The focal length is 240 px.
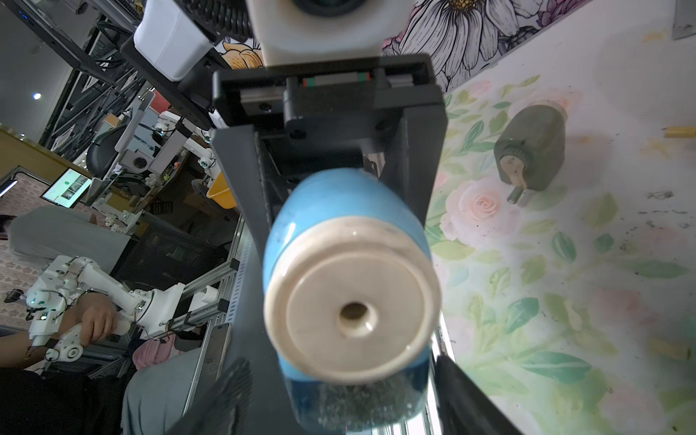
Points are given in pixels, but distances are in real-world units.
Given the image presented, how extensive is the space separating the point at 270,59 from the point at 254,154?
0.130ft

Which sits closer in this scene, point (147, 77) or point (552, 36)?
point (147, 77)

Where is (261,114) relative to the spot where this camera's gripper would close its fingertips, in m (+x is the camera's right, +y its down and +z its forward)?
(-0.039, -0.101, 0.021)

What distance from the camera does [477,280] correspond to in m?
0.319

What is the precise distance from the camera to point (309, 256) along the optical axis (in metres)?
0.061

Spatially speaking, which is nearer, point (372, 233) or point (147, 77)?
point (372, 233)

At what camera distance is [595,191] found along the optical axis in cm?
28.6

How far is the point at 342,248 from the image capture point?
0.061 meters

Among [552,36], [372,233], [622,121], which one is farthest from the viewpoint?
[552,36]

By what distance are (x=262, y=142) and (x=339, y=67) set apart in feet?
0.152

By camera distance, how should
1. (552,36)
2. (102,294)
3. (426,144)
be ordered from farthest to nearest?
(102,294)
(552,36)
(426,144)

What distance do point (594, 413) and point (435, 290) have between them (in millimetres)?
280

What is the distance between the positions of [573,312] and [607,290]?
3.6 centimetres

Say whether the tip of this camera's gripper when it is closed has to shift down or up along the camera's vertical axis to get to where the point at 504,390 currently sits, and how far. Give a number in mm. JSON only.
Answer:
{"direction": "down", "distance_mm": 108}

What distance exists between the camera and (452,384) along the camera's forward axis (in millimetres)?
77

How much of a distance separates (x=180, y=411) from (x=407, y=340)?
760 millimetres

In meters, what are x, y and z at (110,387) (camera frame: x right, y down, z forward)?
(-0.669, 0.431, 0.703)

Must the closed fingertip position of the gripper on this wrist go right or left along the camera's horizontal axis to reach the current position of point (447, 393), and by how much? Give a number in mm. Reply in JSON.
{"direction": "right", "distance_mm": 35}

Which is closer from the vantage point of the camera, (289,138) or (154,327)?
(289,138)

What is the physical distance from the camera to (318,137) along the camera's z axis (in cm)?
11.6

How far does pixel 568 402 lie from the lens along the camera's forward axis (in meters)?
0.224

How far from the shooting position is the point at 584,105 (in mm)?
339

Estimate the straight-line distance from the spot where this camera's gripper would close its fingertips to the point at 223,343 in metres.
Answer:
0.555

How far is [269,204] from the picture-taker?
105mm

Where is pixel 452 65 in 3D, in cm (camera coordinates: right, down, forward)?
(24.5, -33.2, 53.4)

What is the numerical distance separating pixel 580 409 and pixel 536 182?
22.7cm

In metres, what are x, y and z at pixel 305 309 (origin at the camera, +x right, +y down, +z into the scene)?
(-0.010, 0.020, 0.064)
